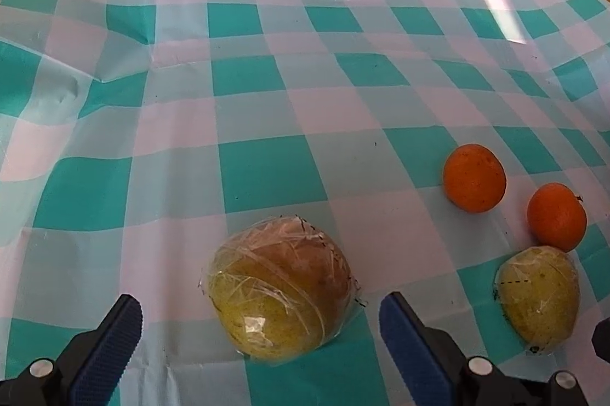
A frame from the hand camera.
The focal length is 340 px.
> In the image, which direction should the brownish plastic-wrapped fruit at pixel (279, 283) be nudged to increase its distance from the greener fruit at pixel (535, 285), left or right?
Left.
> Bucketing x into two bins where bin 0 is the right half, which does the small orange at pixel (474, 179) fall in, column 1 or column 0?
Column 0.
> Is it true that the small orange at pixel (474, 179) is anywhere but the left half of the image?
Yes.
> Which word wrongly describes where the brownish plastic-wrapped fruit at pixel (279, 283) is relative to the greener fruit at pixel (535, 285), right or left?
Right.
